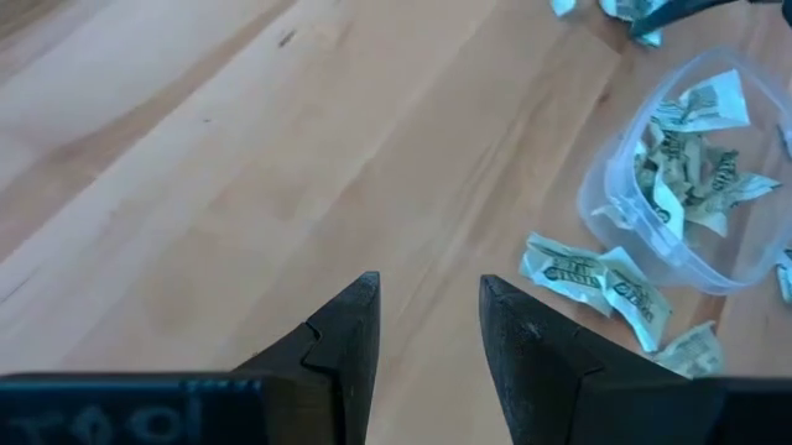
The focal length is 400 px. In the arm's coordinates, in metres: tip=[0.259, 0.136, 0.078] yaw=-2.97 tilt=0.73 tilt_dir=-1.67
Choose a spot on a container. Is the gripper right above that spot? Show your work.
Container: pixel (722, 255)
Spot straight below the gripper: (379, 327)
Error right in the image ≈ 0.220 m
Error up in the image ≈ 0.050 m
Image right, in the arm's axes = (cos(yaw), sin(yaw)) = (cos(-2.97), sin(-2.97)) = (-0.985, -0.171)
Image up, in the arm's axes = (-sin(yaw), cos(yaw)) = (0.171, -0.985)
Move = error right × image right + error up × image up = 0.220 × (-0.985, -0.171) + 0.050 × (0.171, -0.985) = (-0.208, -0.087) m
Goal = tip + move = (0.259, 0.136) + (-0.208, -0.087) = (0.051, 0.049) m
Length of the move = √((-0.208)² + (-0.087)²) = 0.225 m
Lined up (within 0.02 m)? 0.225 ≥ 0.02, so no
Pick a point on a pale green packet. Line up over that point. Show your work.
Pale green packet: pixel (564, 267)
Spot straight below the gripper: (379, 327)
Error right in the image ≈ 0.099 m
Error up in the image ≈ 0.034 m
Image right, in the arm's axes = (cos(yaw), sin(yaw)) = (cos(-2.97), sin(-2.97)) = (-0.985, -0.171)
Image up, in the arm's axes = (-sin(yaw), cos(yaw)) = (0.171, -0.985)
Move = error right × image right + error up × image up = 0.099 × (-0.985, -0.171) + 0.034 × (0.171, -0.985) = (-0.092, -0.050) m
Goal = tip + move = (0.259, 0.136) + (-0.092, -0.050) = (0.167, 0.086) m
Length of the move = √((-0.092)² + (-0.050)²) = 0.105 m
Lined up to begin with (within 0.02 m)? 0.105 ≥ 0.02, so no
